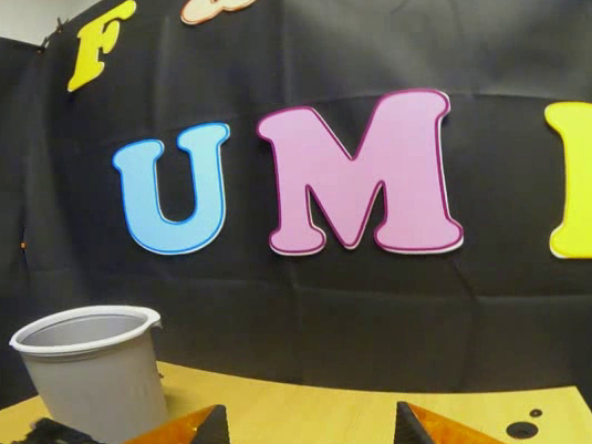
Check: the bin @ (92,370) nearer than 130 mm to camera?
No
Can you tell how far the spot at pixel (458,386) is from the camera?
The camera is 499 mm from the spot at pixel (458,386).
Is the spot at pixel (103,248) more in the foreground than the spot at pixel (579,409)?
No
